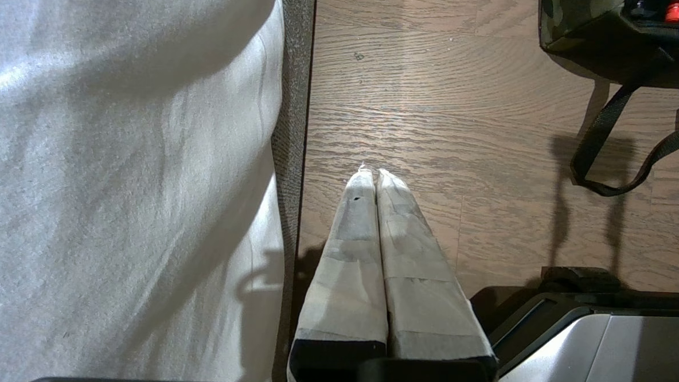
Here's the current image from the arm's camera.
- Estimate the camera's range to the spot at pixel 547,234. Use millimeters. Roughly is fine. Return JSON.
- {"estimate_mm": 605}
- Any idea how far the spot at pixel 547,234 is from the bag at 568,21 in millimeters? Roughly is fine. Return JSON.
- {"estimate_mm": 322}
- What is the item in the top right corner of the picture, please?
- A dark bag with straps
- So how far away from us is the spot at pixel 381,131 in this picture in millimeters? Roughly is fine. Return JSON.
- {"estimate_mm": 612}
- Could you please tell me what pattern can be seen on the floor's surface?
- Wood grain
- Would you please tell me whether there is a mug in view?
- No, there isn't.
